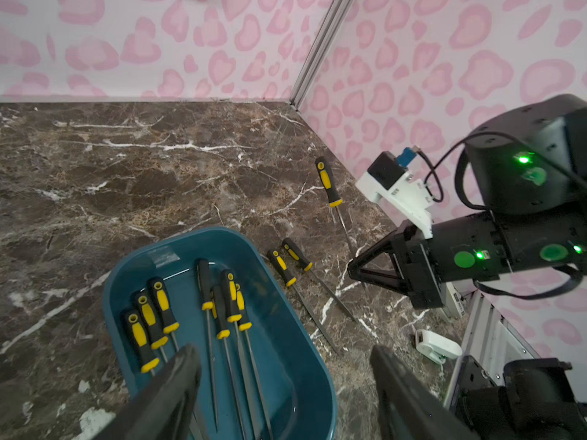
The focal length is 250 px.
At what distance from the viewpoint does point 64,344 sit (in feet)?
0.755

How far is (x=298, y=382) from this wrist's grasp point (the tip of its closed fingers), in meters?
0.241

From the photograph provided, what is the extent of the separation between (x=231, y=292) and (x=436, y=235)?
0.239 m

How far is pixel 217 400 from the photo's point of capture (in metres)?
0.260

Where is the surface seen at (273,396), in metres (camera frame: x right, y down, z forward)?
(-0.024, 0.194, 0.288)

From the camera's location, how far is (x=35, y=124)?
1.116 feet

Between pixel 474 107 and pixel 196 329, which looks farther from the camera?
pixel 474 107

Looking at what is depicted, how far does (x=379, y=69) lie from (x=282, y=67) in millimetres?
262

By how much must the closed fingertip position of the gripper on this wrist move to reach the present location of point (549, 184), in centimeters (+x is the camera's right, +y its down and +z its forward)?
(17.6, -7.2, 7.8)

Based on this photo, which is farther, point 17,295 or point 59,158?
point 59,158

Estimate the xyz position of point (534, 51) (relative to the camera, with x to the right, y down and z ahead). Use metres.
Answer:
(0.442, -0.290, 0.469)

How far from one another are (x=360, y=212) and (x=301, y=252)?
242mm

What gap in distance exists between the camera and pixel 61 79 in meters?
0.378

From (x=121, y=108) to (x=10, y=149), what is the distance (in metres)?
0.173

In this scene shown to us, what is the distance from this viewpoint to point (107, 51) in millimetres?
395

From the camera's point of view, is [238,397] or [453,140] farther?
[453,140]

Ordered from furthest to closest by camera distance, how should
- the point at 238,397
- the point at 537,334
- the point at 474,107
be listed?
the point at 537,334 > the point at 474,107 > the point at 238,397

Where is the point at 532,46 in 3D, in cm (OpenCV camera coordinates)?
(43.8, -29.8, 46.9)

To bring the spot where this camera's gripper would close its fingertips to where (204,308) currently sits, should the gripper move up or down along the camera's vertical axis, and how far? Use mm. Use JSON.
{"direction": "down", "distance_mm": 51}

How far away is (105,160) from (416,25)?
27.12 inches

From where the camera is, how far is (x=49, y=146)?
33.0 cm

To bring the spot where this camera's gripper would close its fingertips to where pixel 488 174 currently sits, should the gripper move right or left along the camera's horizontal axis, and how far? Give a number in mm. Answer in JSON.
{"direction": "right", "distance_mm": 157}

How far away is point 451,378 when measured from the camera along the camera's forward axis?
1.429 ft

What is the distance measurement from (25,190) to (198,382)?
35.8cm

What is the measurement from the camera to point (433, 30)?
55.6 centimetres

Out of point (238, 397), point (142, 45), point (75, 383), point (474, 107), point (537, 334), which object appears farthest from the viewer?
point (537, 334)

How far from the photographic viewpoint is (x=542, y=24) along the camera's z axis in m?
0.453
